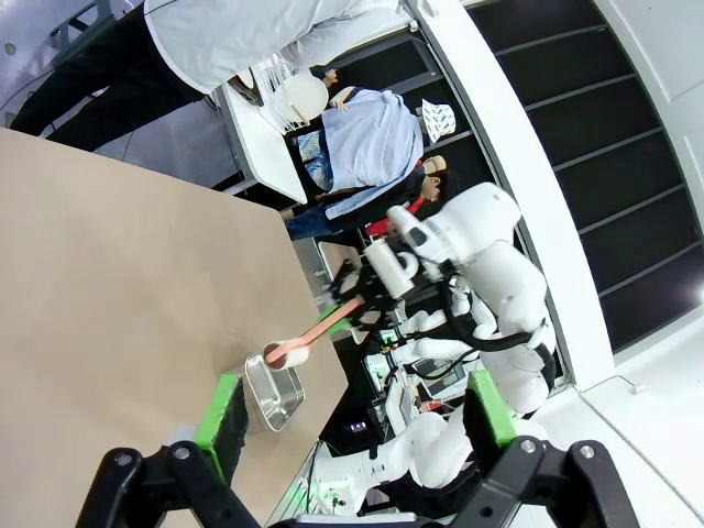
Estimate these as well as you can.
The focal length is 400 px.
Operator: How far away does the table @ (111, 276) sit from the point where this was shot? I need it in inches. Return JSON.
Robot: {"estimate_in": 17.2}
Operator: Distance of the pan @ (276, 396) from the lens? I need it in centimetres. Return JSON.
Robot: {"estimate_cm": 72.2}
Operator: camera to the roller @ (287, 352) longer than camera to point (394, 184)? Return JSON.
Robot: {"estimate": false}
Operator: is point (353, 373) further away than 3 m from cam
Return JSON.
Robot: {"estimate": false}
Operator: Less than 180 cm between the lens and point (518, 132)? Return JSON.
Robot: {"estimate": false}
